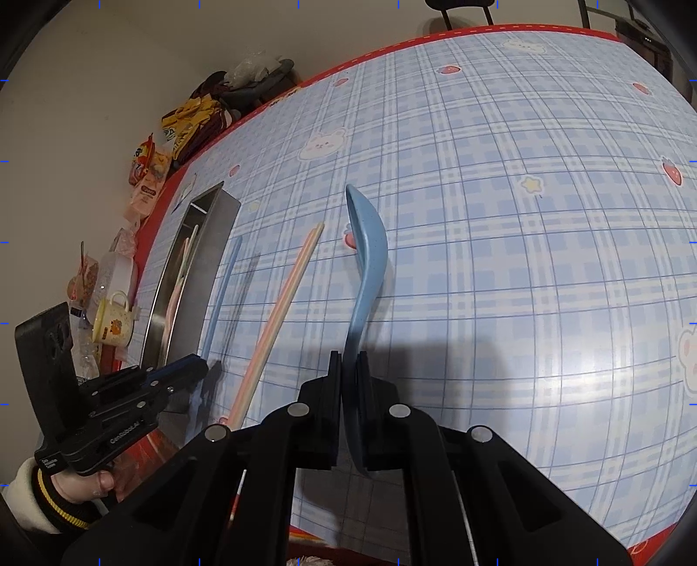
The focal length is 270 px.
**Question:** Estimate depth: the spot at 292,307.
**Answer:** 8.3 inches

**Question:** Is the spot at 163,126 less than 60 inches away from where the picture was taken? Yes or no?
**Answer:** yes

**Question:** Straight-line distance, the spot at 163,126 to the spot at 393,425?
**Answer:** 49.4 inches

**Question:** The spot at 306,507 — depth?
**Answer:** 5.6 inches

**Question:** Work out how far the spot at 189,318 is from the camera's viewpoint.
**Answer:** 10.0 inches

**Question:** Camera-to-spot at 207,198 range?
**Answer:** 12.5 inches

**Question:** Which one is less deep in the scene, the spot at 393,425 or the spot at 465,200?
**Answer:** the spot at 393,425

